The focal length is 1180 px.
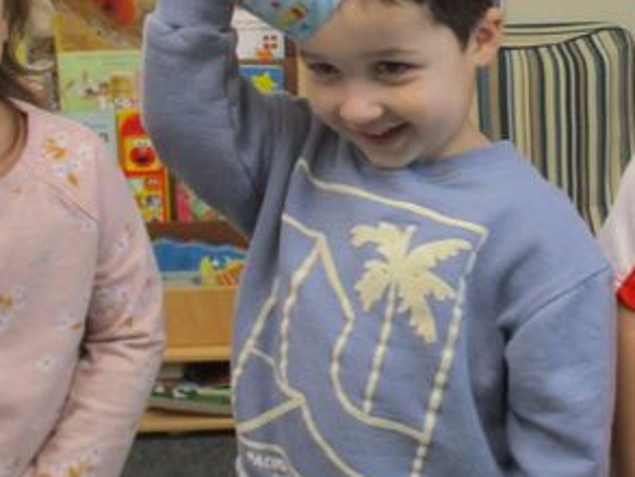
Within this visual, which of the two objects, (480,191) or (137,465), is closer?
(480,191)

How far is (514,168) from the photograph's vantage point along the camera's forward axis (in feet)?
3.29

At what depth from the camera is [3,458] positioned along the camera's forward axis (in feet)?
3.61

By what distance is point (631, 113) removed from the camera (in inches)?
101

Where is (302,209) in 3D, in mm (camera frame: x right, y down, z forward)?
(-13, -26, 1050)

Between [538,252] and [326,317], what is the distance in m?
0.19

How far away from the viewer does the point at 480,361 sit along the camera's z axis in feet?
3.22

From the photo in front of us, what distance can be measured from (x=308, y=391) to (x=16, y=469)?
293mm

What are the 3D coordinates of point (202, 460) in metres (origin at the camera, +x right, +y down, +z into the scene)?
(-0.23, 0.44, 2.46)

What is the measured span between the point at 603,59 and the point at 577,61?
59 millimetres

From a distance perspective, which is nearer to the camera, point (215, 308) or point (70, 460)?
point (70, 460)

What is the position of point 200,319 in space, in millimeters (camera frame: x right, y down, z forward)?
(-245, 169, 2547)

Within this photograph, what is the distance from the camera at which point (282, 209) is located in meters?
1.07

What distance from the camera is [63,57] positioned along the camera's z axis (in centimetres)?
262

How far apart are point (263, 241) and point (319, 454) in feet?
0.64

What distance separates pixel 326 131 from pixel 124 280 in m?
0.24

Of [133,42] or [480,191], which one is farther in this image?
[133,42]

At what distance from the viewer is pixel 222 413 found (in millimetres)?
2549

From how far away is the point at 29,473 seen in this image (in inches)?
44.4

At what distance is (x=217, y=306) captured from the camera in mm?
2540

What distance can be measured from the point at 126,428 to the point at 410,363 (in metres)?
0.32
